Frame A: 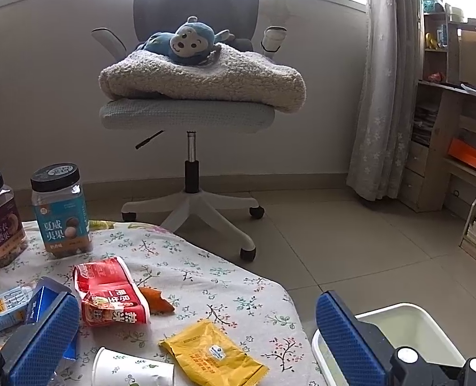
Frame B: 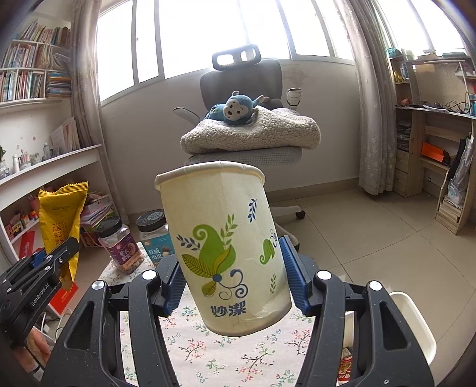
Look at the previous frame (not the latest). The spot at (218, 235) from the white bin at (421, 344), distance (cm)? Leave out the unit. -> 81
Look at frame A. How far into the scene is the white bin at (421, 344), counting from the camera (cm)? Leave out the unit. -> 37
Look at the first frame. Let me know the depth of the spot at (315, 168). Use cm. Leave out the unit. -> 160
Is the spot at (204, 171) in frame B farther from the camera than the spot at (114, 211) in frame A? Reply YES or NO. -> NO
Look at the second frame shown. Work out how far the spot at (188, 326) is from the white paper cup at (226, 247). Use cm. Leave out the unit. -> 36
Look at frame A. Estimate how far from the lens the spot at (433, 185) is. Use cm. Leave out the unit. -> 141
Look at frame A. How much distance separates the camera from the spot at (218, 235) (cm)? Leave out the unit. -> 108
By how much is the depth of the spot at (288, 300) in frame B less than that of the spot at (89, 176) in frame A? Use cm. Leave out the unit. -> 120
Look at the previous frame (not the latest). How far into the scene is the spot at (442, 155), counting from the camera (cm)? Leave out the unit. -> 135
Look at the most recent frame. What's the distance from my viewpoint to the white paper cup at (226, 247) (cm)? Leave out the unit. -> 8
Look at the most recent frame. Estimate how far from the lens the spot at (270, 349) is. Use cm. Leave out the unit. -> 24
